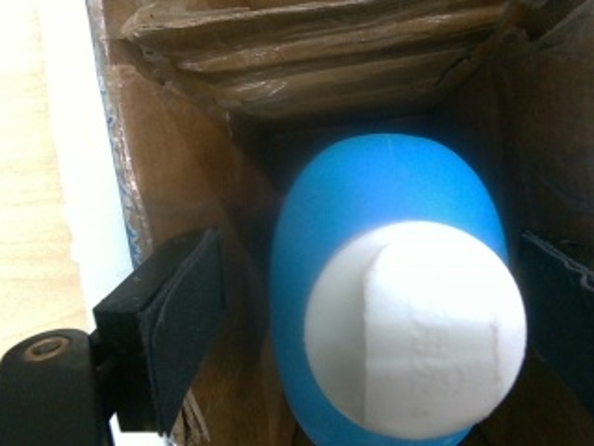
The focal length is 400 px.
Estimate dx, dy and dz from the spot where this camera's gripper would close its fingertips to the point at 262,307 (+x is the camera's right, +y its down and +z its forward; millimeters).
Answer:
(-32, 26, 51)

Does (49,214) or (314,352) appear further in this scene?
(49,214)

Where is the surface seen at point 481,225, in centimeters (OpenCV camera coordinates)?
(3.4, 0.1, 7.2)

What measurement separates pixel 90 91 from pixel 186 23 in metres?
0.210

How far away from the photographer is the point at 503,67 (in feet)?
0.374

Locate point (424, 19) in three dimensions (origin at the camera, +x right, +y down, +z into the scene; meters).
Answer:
(0.033, -0.053, 0.102)

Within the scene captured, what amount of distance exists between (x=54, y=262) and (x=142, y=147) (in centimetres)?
24.0

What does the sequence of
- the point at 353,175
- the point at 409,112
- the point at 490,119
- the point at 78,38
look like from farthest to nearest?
the point at 78,38 > the point at 409,112 > the point at 490,119 > the point at 353,175

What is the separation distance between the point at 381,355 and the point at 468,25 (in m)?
0.097

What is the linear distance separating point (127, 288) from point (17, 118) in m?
0.281

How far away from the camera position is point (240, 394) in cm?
11.6

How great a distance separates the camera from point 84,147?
26.9 centimetres

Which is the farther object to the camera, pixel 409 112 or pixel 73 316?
pixel 73 316

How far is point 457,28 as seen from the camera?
0.109 m

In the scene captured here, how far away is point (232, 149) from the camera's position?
0.154 m

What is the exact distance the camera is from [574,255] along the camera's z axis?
73 millimetres

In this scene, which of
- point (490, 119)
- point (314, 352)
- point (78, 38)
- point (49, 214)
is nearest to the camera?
point (314, 352)

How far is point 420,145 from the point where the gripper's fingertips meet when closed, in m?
0.041

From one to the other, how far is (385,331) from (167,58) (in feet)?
0.299

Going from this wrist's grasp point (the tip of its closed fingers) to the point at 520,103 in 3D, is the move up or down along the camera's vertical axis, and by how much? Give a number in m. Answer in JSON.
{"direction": "up", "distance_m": 0.041}

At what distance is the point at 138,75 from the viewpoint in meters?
0.094

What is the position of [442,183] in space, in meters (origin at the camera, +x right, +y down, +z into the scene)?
(0.029, -0.008, 0.079)

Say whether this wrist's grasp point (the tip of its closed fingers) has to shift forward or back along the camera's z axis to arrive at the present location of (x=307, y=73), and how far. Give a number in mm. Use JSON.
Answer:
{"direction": "forward", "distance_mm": 24}

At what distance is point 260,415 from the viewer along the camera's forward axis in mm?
142

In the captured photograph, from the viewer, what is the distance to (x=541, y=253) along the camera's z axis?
7.8 centimetres

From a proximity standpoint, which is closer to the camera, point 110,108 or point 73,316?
point 110,108

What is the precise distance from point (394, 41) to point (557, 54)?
43mm
